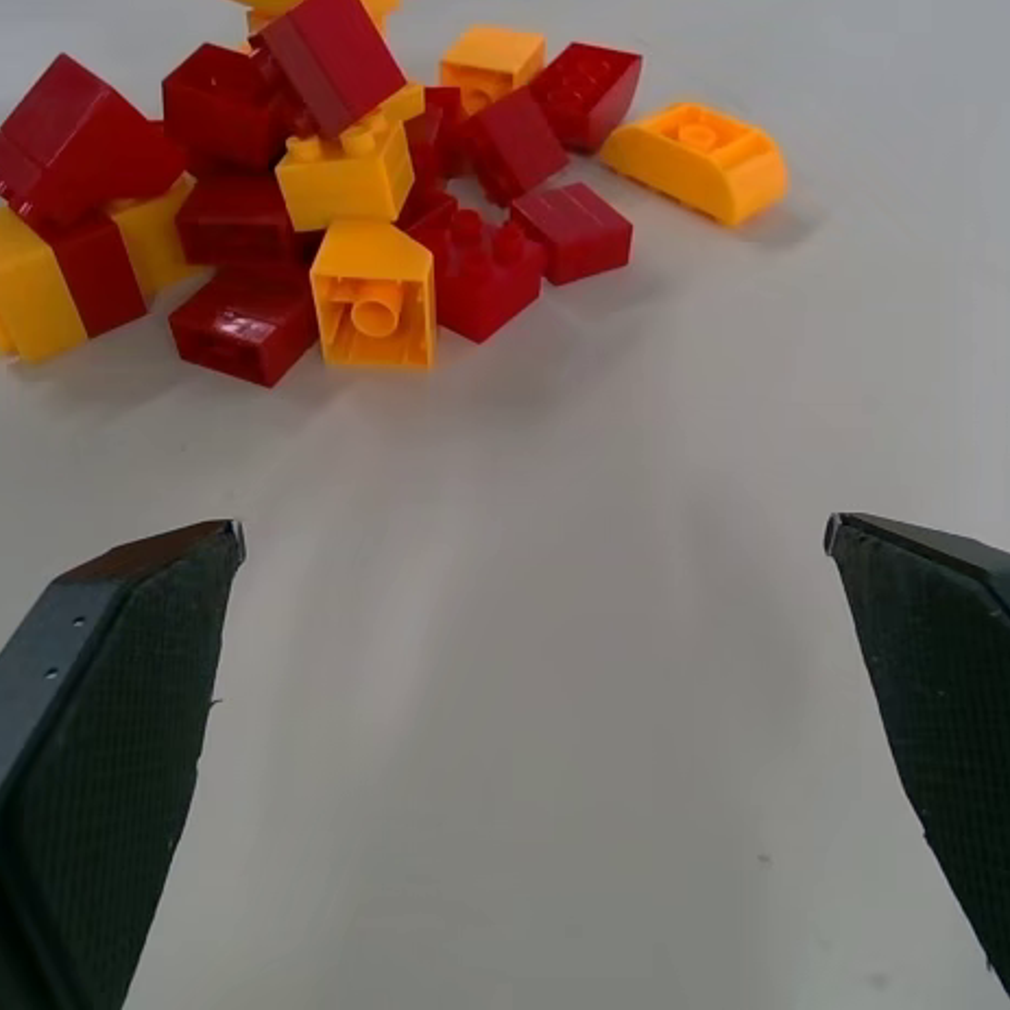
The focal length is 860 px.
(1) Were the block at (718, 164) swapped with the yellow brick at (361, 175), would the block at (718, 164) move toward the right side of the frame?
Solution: no
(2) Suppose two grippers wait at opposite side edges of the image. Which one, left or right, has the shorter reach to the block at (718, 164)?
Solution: right
